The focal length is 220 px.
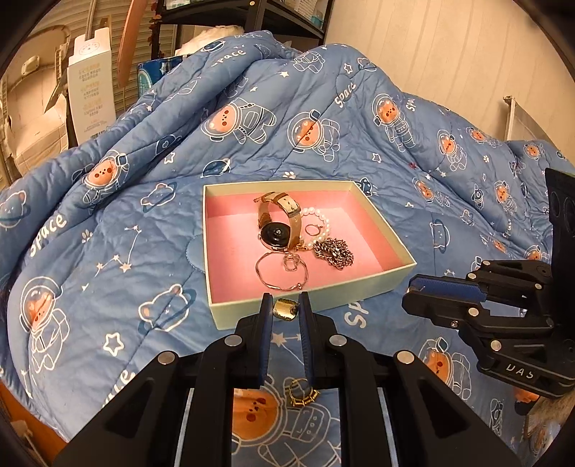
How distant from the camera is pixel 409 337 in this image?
0.192 metres

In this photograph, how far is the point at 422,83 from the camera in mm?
819

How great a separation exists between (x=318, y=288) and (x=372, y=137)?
37.9 centimetres

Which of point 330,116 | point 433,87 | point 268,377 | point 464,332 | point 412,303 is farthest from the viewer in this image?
point 433,87

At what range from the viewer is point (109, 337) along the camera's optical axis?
0.133 m

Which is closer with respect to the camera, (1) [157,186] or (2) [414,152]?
(1) [157,186]

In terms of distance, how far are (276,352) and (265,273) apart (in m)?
0.082

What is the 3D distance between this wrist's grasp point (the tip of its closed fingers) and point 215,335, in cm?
8.3

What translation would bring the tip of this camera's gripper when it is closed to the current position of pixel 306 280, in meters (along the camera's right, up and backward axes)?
(0.020, -0.005, -0.094)

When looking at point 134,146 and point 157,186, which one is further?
point 157,186

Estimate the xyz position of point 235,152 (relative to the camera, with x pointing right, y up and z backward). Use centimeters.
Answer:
(-8.2, 14.4, -32.6)

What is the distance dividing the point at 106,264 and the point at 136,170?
15.0cm

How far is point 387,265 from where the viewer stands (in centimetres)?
24.3

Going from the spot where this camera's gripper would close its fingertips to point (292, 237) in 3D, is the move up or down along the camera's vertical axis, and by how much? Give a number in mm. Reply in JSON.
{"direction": "up", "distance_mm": 40}

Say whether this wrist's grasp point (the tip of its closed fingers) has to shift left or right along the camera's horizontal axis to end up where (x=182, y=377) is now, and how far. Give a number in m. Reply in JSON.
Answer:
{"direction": "left", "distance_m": 0.037}

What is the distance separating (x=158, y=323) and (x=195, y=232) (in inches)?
4.56

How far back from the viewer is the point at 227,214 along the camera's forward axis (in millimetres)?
269

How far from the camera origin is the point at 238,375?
0.211ft

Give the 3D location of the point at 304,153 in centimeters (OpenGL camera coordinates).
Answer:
(2.9, 15.0, -35.3)

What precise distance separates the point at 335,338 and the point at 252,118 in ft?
1.047

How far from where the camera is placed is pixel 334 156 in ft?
1.211

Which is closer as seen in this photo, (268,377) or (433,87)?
(268,377)

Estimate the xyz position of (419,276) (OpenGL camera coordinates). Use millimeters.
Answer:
(93, -24, -133)

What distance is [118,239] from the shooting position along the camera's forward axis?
0.201 meters

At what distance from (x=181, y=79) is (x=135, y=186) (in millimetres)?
232

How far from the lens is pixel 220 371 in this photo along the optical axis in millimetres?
61

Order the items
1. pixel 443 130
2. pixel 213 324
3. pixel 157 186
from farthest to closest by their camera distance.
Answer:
pixel 443 130, pixel 157 186, pixel 213 324
